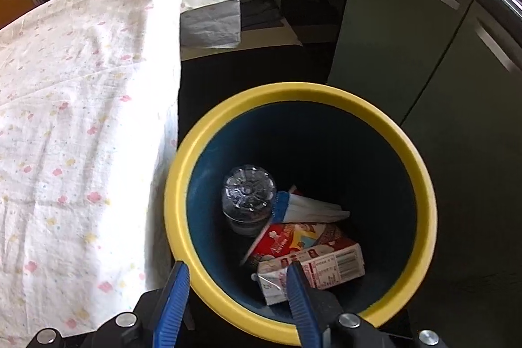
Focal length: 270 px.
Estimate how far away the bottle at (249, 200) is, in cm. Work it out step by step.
True size ≈ 5.2 cm
Opposite edges: (222, 195), (271, 205)
Size in pixels = √((271 − 222)² + (205 − 195)²) = 50 px
Distance = focal length × true size / size in pixels = 270 × 5.2 / 50 = 28.1 cm
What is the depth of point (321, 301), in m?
0.09
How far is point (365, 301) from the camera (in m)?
0.21
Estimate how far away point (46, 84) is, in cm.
22.1
